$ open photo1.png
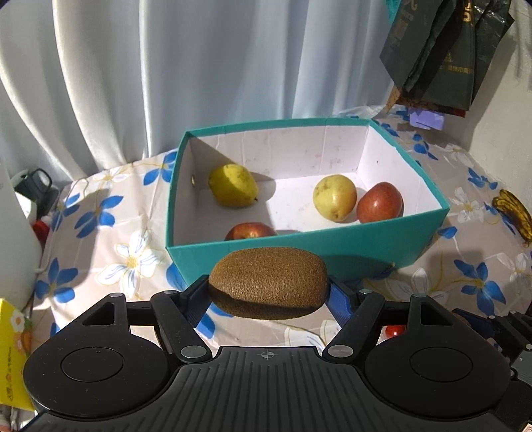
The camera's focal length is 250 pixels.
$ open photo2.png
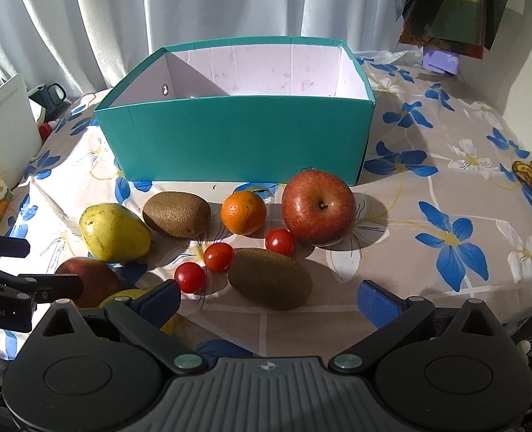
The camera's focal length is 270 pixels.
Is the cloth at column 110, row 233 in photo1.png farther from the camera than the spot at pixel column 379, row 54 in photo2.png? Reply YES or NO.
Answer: NO.
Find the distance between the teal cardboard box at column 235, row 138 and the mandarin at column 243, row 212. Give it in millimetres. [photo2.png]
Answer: ~75 mm.
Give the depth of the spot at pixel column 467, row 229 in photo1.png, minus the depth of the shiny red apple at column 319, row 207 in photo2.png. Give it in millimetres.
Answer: 109 mm.
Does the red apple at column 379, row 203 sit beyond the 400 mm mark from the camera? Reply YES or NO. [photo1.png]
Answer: NO.
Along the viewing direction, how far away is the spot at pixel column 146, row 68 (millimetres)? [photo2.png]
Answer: ~327 mm.
